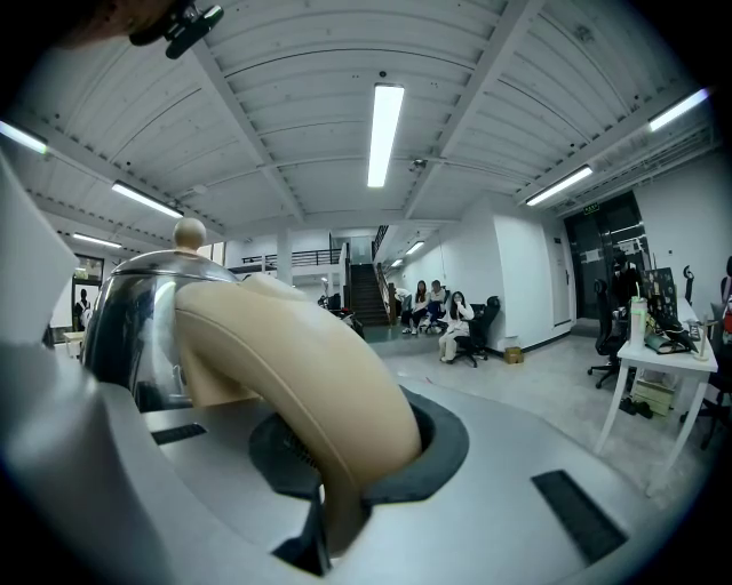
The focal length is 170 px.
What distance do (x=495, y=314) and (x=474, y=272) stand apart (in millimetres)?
1022

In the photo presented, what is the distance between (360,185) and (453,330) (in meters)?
2.740

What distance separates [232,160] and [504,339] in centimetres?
463.3

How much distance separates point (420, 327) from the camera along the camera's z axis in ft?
12.341

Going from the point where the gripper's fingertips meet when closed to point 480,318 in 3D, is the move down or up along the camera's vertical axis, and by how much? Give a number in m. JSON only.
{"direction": "down", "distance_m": 0.419}

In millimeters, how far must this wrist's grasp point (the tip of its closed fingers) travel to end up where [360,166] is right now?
2637

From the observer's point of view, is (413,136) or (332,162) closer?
(413,136)

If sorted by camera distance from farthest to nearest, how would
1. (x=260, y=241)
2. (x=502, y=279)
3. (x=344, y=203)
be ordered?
(x=260, y=241)
(x=344, y=203)
(x=502, y=279)

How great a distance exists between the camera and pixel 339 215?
3.324 m

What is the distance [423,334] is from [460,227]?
2.476 meters

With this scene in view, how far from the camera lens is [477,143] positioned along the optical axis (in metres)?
1.539

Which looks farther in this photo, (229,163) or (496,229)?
(496,229)

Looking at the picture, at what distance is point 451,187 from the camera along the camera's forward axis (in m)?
2.544

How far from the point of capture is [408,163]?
2.047 m

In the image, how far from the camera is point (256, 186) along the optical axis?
2.192m

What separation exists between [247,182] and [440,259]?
4450 millimetres

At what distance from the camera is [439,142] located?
1558 millimetres

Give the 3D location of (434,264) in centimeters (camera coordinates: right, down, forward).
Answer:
(199.2, -71.8, 466.8)

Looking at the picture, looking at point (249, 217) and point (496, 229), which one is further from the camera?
point (249, 217)

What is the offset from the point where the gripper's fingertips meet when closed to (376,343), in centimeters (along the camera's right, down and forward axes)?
(27.0, 100.2, 321.4)

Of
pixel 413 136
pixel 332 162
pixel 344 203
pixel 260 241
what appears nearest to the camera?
pixel 413 136

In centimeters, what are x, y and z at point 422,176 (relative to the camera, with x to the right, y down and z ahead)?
(86.8, -166.8, 221.1)

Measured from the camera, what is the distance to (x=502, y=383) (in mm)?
1598

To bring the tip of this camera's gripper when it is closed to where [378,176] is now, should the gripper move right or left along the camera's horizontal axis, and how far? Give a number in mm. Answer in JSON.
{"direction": "right", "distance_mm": 172}

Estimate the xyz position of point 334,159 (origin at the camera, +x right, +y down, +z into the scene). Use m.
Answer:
(-0.371, -1.679, 1.905)

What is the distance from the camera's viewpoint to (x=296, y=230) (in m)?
3.374

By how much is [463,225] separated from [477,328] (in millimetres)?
2173
